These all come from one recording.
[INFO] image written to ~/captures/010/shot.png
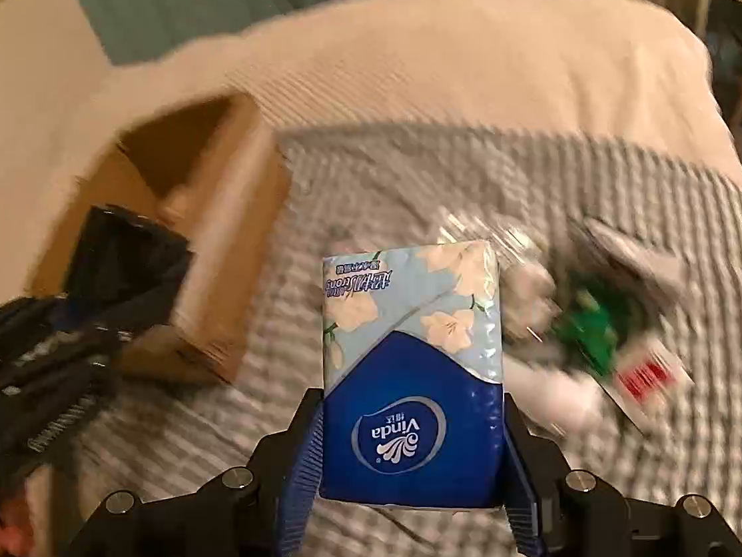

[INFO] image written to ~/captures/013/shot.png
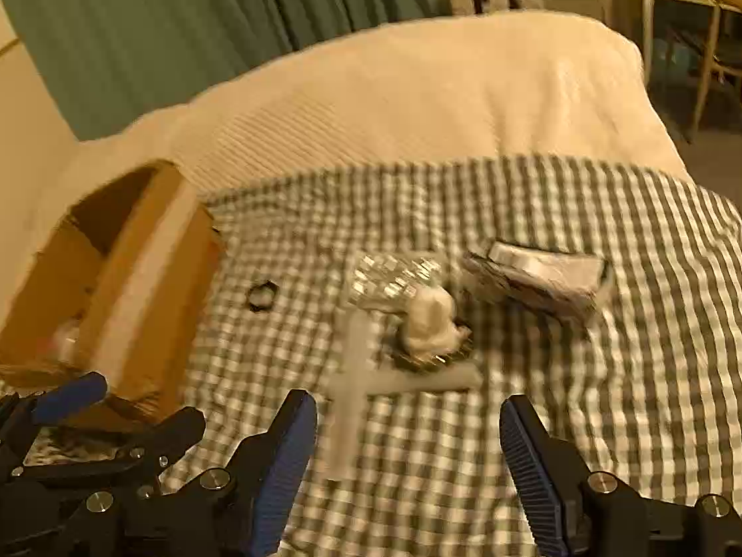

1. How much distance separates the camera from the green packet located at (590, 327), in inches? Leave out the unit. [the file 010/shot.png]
12.5
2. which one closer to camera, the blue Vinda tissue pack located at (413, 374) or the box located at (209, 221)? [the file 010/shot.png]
blue Vinda tissue pack
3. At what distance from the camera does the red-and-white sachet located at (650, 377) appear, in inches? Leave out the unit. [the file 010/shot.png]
11.1
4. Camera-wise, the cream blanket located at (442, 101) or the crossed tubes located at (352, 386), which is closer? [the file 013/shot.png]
crossed tubes
